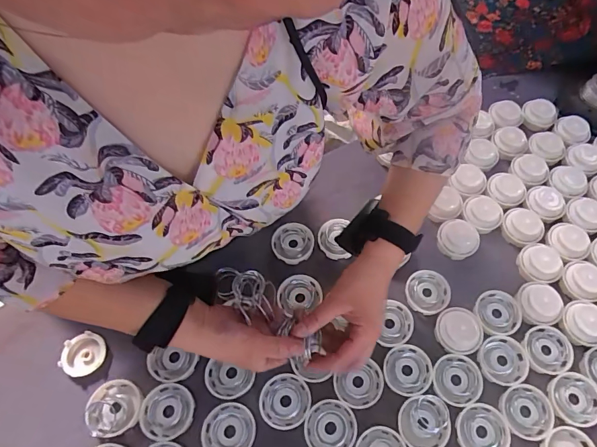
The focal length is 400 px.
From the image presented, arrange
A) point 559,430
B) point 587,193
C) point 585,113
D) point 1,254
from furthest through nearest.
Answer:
point 585,113 → point 587,193 → point 559,430 → point 1,254

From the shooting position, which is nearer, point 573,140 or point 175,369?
point 175,369

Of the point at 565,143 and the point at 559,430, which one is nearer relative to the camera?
the point at 559,430

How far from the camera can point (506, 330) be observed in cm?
50.7

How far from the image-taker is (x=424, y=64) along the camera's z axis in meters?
0.31

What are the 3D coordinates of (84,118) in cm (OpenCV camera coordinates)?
(-11.6, -5.7, 22.8)

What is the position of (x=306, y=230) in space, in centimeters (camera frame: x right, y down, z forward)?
(1.4, 1.1, 59.6)

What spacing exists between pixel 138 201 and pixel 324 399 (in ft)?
1.10

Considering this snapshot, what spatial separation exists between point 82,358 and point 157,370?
0.09 metres

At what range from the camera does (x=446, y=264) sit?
1.843 ft

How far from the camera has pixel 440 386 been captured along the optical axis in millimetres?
482

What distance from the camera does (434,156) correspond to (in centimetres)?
38.9

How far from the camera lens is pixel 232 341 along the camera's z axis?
1.254ft

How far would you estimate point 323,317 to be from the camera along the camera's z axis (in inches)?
14.84

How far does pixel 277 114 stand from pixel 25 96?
14.7 cm

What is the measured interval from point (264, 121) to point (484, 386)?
422 millimetres

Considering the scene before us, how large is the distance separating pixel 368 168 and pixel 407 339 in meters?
0.32

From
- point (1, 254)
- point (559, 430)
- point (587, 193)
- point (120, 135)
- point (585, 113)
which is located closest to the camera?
point (120, 135)

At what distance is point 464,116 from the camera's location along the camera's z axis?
1.241 ft

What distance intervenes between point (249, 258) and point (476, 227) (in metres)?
0.34

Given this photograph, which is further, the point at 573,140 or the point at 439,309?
the point at 573,140

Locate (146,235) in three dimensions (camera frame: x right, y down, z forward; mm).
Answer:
(-111, 9, 305)

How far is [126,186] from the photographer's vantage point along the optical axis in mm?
274
